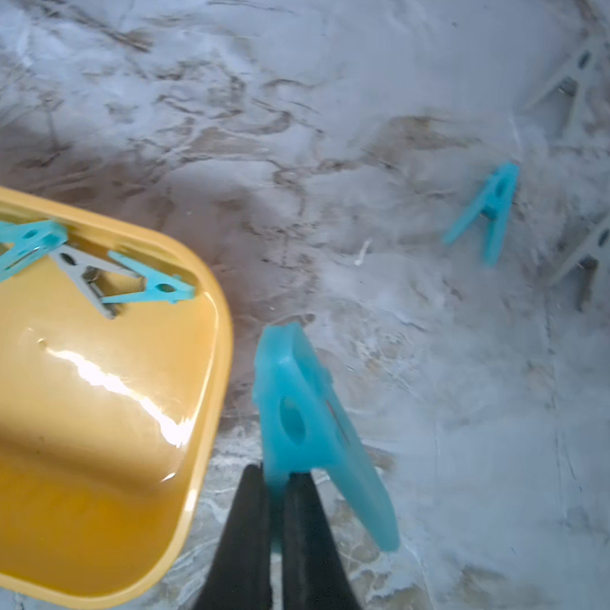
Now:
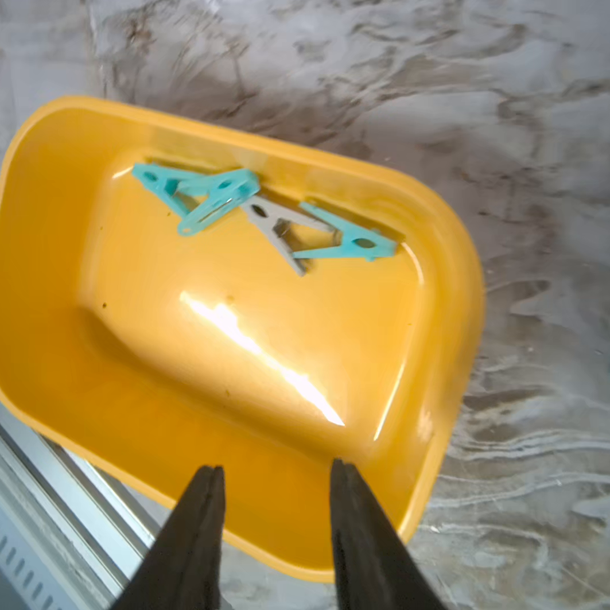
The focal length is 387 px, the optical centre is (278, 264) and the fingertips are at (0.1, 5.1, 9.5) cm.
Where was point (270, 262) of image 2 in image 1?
[79, 307]
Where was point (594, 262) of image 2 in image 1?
[344, 298]
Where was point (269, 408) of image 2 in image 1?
[85, 448]
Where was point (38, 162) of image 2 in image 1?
out of view
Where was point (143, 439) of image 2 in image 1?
out of view
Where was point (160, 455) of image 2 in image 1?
out of view
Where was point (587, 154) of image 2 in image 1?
[336, 215]
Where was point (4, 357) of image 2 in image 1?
out of view
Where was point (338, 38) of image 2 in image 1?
[145, 105]
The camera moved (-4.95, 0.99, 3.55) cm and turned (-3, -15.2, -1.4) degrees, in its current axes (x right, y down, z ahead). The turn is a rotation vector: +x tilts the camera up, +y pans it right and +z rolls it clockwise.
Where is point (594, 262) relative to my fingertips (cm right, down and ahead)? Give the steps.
Same point in image 1: (344, 298)
Lens distortion: small
Corrected for the turn = (344, 298) rotated by (3, 15.2, 1.4) degrees = (456, 283)
Disparity in x = 456 - 594 = -138 px
Pixels from centre = 456 - 278 = 178 px
Depth = (focal length × move right - pixels from centre × move ahead) / disparity = (387 × (-4.95) - 178 × 3.55) / (-138) = (-1915.65 - 631.9) / (-138) = -2547.55 / (-138) = 18.5 cm
Right of the camera = (x - centre x) × depth / focal length = (594 - 278) × 18.5 / 387 = 15.1 cm
Down from the camera = (y - centre y) × depth / focal length = (262 - 264) × 18.5 / 387 = -0.1 cm
Offset = (right, down, depth) - fingertips = (15.1, -0.1, 18.5) - (0.1, 5.1, 9.5) = (15.0, -5.2, 9.0) cm
Between the fingers? no
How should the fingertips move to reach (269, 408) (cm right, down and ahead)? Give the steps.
Same point in image 1: (85, 448)
Lens distortion: small
Corrected for the turn = (85, 448) rotated by (3, 15.2, 1.4) degrees = (200, 406)
Disparity in x = 200 - 269 = -69 px
Pixels from centre = 200 - 278 = -78 px
Depth = (focal length × move right - pixels from centre × move ahead) / disparity = (387 × (-4.95) - (-78) × 3.55) / (-69) = (-1915.65 - (-276.9)) / (-69) = -1638.75 / (-69) = 23.8 cm
Right of the camera ≈ -0.5 cm
Down from the camera ≈ 8.2 cm
Offset = (right, down, depth) - fingertips = (-0.5, 8.2, 23.8) - (0.1, 5.1, 9.5) = (-0.6, 3.1, 14.3) cm
Between the fingers? no
